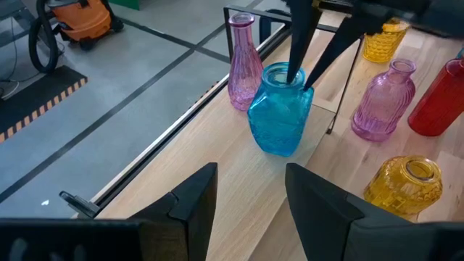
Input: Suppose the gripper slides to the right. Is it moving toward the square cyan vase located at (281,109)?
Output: Yes.
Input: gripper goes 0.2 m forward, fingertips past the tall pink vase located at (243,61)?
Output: No.
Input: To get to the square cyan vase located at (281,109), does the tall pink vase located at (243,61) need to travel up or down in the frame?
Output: down
